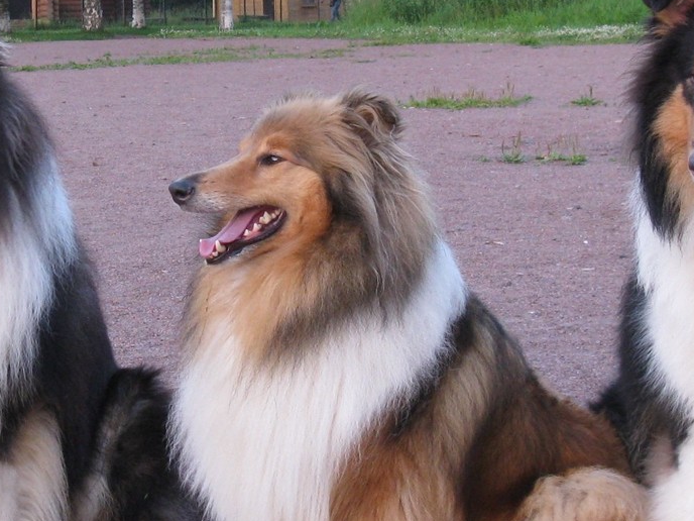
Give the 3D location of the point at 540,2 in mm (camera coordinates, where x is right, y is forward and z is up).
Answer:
(4638, 31451, 6184)

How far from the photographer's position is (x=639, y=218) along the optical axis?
381 cm

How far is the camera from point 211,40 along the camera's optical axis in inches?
1432

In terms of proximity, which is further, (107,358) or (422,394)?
(107,358)

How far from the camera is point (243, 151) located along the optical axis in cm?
386

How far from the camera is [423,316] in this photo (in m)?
3.73

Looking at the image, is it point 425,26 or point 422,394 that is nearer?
point 422,394

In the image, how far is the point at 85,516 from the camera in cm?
469

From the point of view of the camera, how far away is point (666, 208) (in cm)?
365

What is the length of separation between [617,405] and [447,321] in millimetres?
870

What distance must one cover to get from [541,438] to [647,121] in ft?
3.25

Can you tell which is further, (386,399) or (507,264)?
(507,264)

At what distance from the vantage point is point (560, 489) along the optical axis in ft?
12.5

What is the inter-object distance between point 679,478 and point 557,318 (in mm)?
3710

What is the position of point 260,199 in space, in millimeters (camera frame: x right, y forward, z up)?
(-245, 3718, 173)

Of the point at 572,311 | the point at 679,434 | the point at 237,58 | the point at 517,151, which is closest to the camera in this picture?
the point at 679,434

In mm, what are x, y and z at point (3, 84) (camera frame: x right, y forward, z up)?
(-1159, 4421, 594)

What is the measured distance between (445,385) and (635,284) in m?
0.66

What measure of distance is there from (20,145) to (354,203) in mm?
1331

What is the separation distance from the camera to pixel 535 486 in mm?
3845

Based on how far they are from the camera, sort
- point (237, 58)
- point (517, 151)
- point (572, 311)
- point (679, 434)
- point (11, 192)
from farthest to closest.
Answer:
1. point (237, 58)
2. point (517, 151)
3. point (572, 311)
4. point (11, 192)
5. point (679, 434)

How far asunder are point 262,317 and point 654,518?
4.11 ft

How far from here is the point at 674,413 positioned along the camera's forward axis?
3635 millimetres
